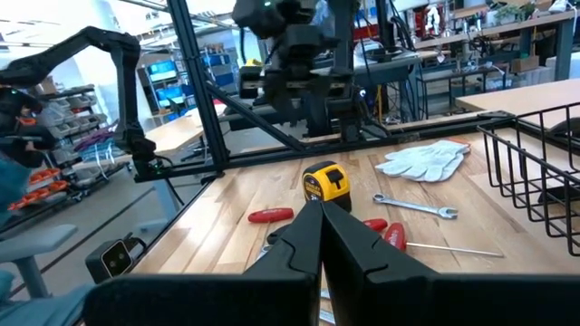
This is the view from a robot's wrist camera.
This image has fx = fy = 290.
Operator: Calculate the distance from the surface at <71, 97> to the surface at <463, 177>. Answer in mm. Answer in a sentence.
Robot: The distance from the surface at <71, 97> to the surface at <463, 177> is 4006 millimeters.
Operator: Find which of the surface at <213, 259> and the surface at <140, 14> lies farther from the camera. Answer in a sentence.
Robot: For the surface at <213, 259> versus the surface at <140, 14>, the deeper object is the surface at <140, 14>.
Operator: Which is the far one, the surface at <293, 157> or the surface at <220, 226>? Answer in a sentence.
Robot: Given the surface at <293, 157> and the surface at <220, 226>, the farther one from the lens is the surface at <293, 157>.
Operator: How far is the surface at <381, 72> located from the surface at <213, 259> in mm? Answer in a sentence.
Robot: The straight-line distance between the surface at <381, 72> and the surface at <213, 259> is 867 millimeters.
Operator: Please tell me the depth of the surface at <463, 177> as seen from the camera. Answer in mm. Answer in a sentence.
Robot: Relative to the camera, the surface at <463, 177> sits at a depth of 496 millimeters.
